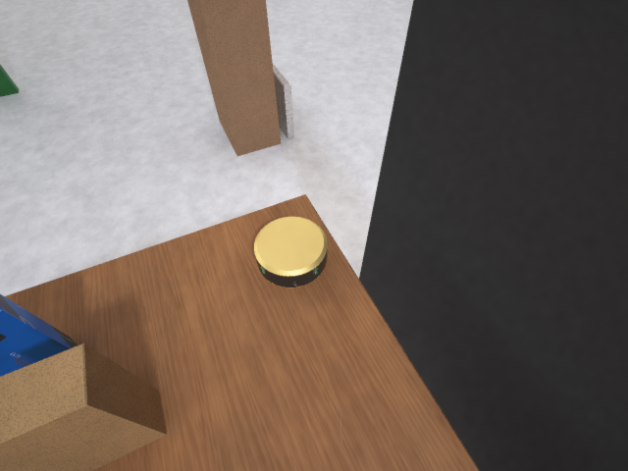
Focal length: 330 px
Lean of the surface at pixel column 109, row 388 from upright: 0 deg
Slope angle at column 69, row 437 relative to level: 90 deg
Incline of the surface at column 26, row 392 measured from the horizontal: 0 deg
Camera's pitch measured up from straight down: 37 deg
